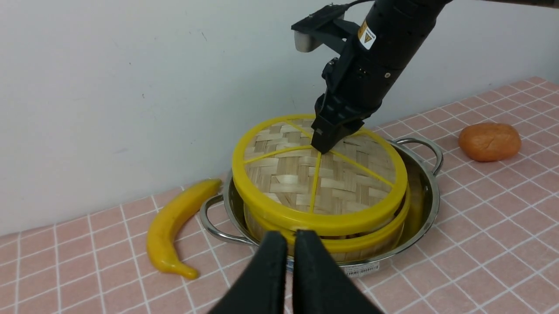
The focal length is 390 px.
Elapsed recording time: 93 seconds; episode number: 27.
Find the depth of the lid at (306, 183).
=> Around 45.6 cm.
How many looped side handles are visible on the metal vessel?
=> Two handles
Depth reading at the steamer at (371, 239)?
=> Estimated at 41.9 cm.
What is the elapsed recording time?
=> 93 seconds
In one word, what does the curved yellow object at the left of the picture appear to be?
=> Banana
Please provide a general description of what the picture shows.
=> A black robotic device reaches towards a round, woven, yellow-rimmed container set in a metal vessel on a tiled surface, with other items nearby and a pale wall behind.
